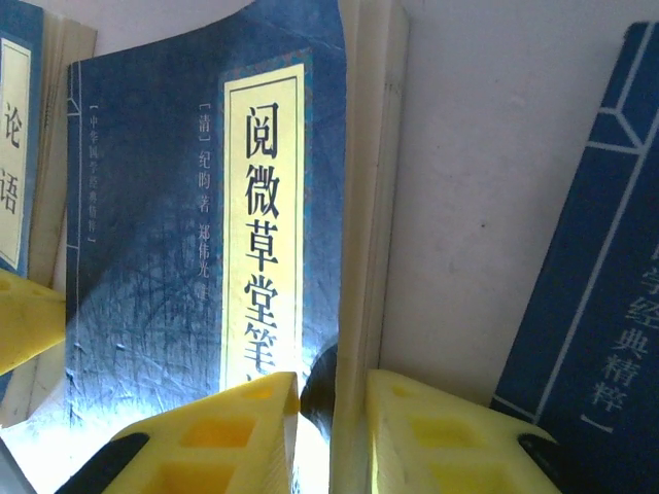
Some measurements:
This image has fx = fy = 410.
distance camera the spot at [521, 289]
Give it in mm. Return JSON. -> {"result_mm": 81}
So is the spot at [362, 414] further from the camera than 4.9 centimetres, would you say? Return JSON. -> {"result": true}
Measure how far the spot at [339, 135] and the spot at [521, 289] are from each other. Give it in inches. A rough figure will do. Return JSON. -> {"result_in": 2}
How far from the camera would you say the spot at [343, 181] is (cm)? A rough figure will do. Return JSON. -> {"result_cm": 8}
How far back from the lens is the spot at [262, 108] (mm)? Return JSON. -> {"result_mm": 94}
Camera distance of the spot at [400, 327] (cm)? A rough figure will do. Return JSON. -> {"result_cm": 10}
